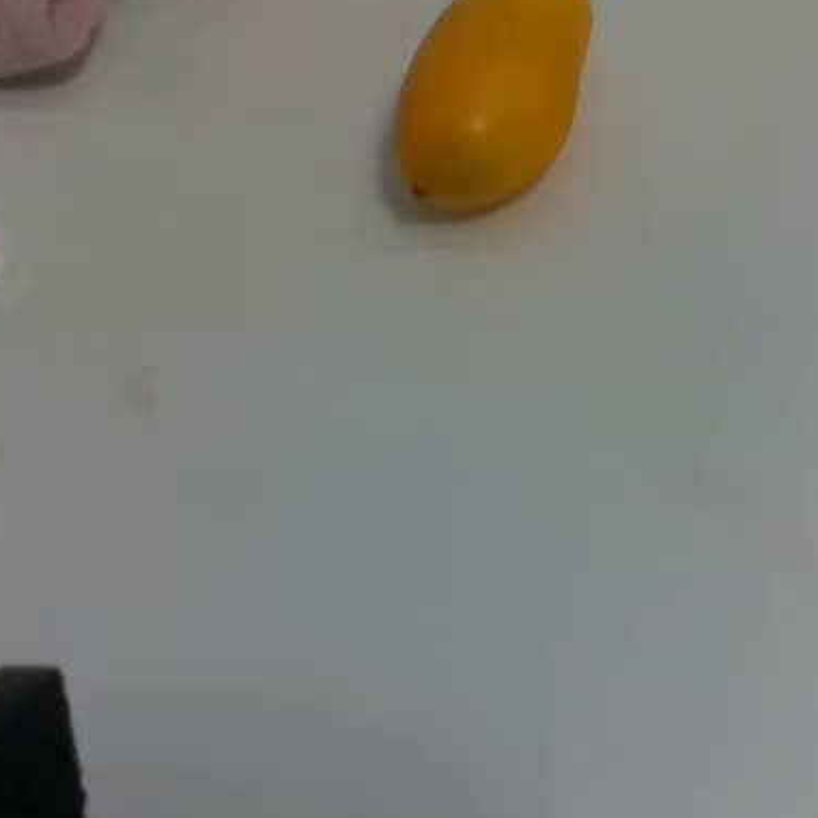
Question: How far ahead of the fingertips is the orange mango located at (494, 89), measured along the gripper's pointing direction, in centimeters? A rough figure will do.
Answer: About 38cm.

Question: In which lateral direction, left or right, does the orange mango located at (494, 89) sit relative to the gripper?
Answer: Left, judging by the image.

